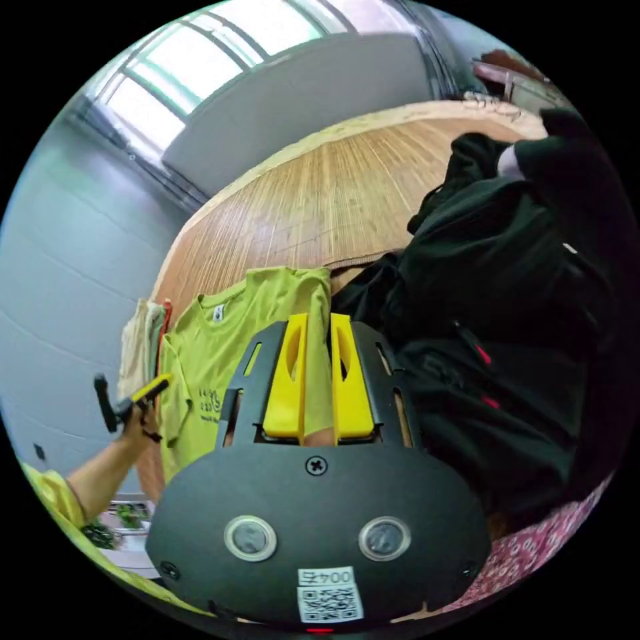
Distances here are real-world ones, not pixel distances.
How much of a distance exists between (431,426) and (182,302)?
62.5 cm

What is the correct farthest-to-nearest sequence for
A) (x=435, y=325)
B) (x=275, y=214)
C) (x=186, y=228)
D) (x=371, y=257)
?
(x=186, y=228)
(x=275, y=214)
(x=371, y=257)
(x=435, y=325)

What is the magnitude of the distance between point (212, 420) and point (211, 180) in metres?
1.712

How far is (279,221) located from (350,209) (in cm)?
16.0

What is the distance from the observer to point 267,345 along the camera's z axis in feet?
0.299

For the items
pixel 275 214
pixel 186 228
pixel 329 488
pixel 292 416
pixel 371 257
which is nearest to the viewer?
pixel 329 488

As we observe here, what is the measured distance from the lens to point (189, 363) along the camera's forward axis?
0.346 metres

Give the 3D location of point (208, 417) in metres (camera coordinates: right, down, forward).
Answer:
(-0.204, 0.164, 0.271)

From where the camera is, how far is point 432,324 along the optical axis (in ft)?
0.398

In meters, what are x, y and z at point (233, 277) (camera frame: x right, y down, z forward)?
(-0.186, -0.101, 0.355)

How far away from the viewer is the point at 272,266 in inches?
12.10

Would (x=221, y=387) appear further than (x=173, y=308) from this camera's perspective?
No

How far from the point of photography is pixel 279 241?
0.324m

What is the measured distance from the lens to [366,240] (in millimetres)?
236

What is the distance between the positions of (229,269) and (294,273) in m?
0.209

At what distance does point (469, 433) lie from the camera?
8.7cm

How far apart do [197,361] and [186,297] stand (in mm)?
241

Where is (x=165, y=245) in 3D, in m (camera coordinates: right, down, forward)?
(-1.361, -0.691, 1.181)

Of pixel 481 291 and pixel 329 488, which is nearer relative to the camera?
pixel 329 488

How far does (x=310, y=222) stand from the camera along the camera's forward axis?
30.3cm

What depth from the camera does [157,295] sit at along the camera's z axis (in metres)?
0.654

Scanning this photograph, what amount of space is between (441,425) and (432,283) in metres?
0.093

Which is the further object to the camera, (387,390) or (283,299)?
(283,299)
